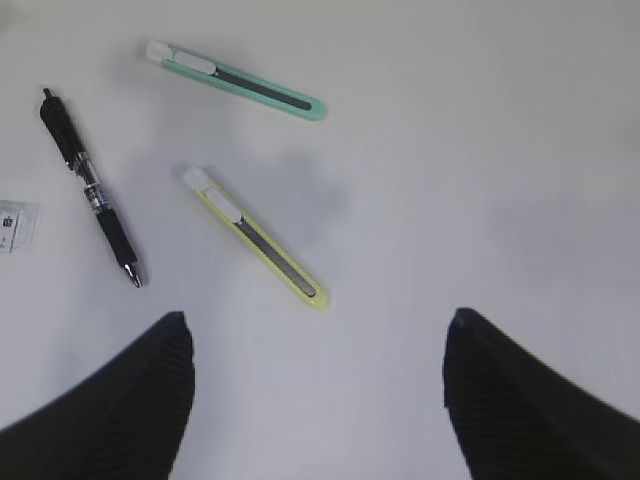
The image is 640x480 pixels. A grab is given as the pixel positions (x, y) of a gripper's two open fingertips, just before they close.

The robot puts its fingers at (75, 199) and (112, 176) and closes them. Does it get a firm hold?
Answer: Yes

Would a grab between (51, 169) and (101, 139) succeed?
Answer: Yes

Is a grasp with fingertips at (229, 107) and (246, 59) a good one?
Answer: Yes

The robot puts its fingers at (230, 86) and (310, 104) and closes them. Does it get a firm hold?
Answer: No

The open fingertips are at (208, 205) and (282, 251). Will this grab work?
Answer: No

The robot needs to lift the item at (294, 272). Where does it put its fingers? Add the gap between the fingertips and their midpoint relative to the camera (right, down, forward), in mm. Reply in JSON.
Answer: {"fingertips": [[237, 258], [276, 220]], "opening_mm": 37, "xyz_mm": [-44, 12, 334]}

